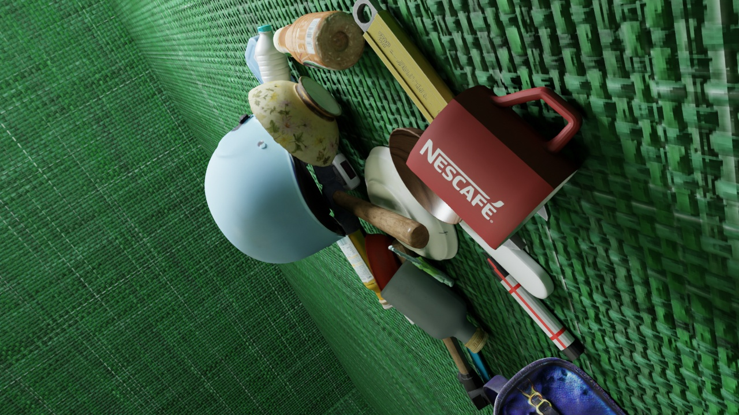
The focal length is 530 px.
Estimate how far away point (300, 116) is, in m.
0.678
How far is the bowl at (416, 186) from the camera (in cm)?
56.3
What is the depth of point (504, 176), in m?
0.361
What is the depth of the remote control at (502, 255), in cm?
56.6
